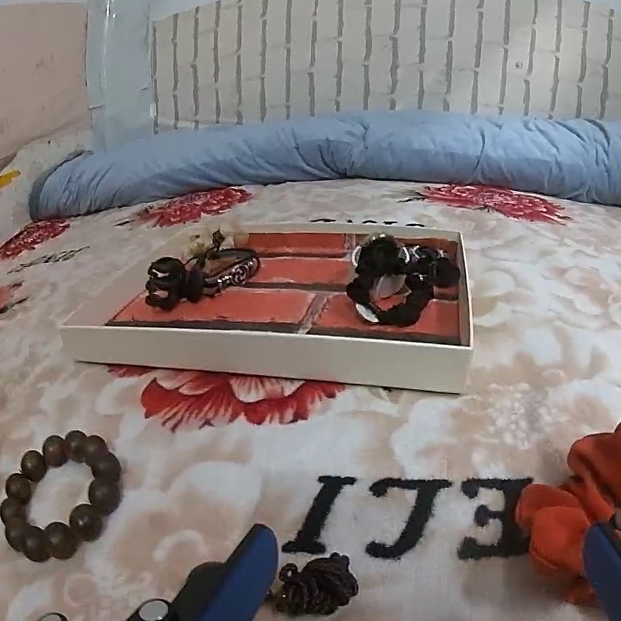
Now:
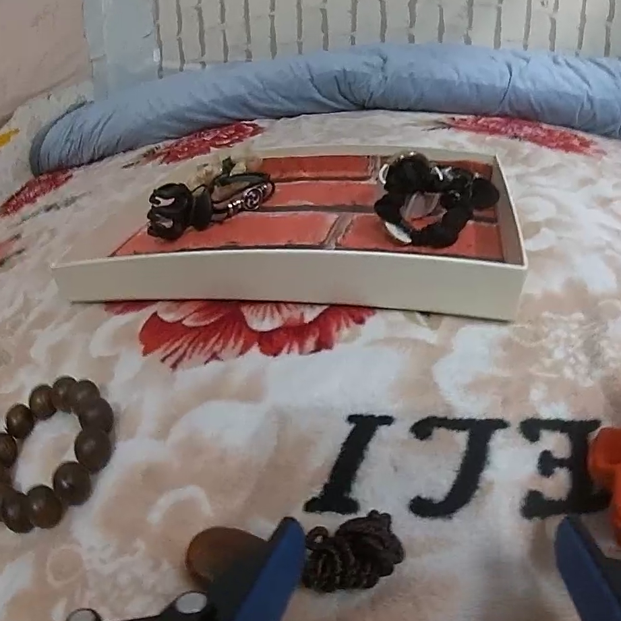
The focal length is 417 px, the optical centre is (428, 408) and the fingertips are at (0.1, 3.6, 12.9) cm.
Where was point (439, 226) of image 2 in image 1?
[403, 306]
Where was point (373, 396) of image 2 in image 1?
[341, 461]
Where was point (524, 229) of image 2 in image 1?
[479, 308]
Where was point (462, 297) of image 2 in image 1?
[418, 374]
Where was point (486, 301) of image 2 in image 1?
[438, 378]
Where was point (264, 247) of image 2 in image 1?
[250, 325]
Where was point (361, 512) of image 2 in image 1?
[326, 554]
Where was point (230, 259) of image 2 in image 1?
[220, 339]
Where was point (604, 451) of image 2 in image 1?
[527, 504]
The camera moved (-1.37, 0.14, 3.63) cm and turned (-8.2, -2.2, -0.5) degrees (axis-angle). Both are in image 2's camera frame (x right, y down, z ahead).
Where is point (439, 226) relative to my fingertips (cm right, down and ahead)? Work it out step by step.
Same point in image 1: (403, 306)
Lens distortion: large, but it mostly cancels out here
With the camera's turn undone = (403, 306) rotated by (8.2, 2.2, 0.5) degrees = (419, 240)
Shift in x = 419 − 439 = -20 px
Pixels from centre = 419 − 428 = -9 px
Depth = (focal length × move right − pixels from centre × move ahead) ÷ shift = (417 × (-1.37) − (-9) × 3.63) ÷ (-20) = (-571.29 − (-32.67)) ÷ (-20) = -538.62 ÷ (-20) = 26.9 cm
Right of the camera ≈ 0.8 cm
Down from the camera ≈ -12.5 cm
From the fingertips = (right, down, depth) − fingertips = (0.8, -12.5, 26.9) − (0.1, 3.6, 12.9) = (0.7, -16.1, 14.0) cm
Between the fingers? no
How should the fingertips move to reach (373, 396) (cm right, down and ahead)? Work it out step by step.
Same point in image 1: (341, 461)
Lens distortion: too large to triangulate
Depth ≈ 17.9 cm
Right of the camera = (x − centre x) × depth ÷ focal length = (373 − 428) × 17.9 ÷ 417 = -2.4 cm
Down from the camera = (y − centre y) × depth ÷ focal length = (396 − 408) × 17.9 ÷ 417 = -0.5 cm
From the fingertips = (right, down, depth) − fingertips = (-2.4, -0.5, 17.9) − (0.1, 3.6, 12.9) = (-2.5, -4.1, 5.0) cm
Between the fingers? no
